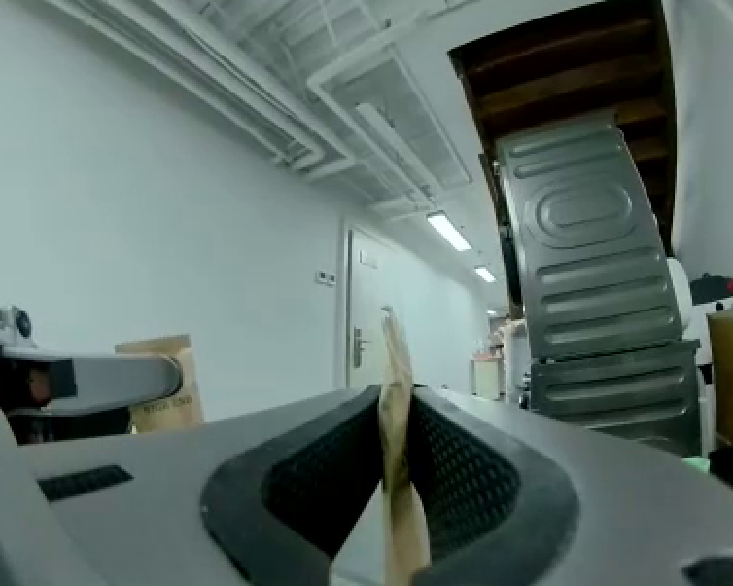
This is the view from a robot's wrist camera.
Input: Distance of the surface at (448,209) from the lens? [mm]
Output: 2923 mm.
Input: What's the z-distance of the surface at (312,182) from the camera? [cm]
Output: 221.2 cm.
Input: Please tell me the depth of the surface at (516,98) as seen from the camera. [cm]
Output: 134.9 cm.
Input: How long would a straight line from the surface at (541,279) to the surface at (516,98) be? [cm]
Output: 125.8 cm.
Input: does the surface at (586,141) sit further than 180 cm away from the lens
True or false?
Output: False.
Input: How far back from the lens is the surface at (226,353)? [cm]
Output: 158.7 cm.
